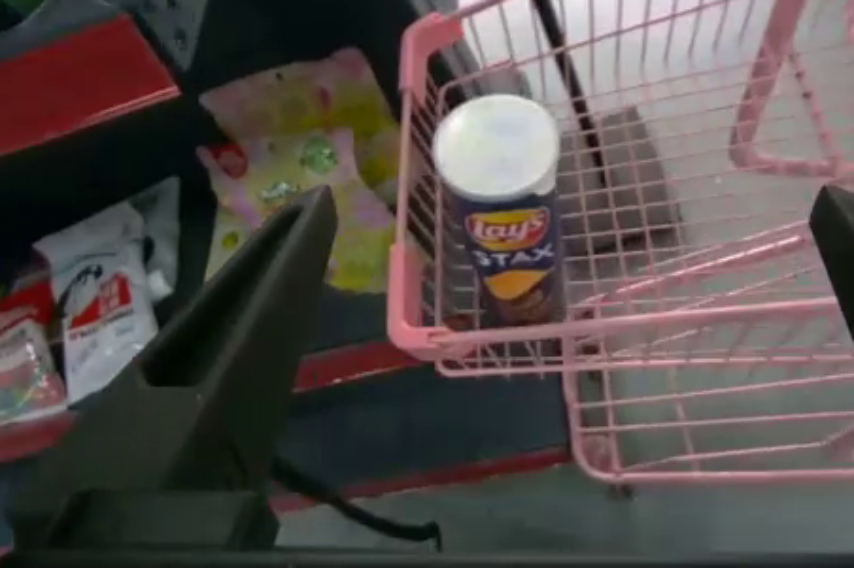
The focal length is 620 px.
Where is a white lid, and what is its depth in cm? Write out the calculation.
Position in the image: (497, 133)
Endpoints: (433, 147), (558, 147)
Size in the image = 558 - 433 = 125 px
Real size ≈ 6.9 cm
Depth = focal length × real size / size in the image = 620 × 6.9 / 125 = 34.2 cm
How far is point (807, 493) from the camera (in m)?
0.93
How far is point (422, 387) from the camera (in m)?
1.05
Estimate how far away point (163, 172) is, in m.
0.83
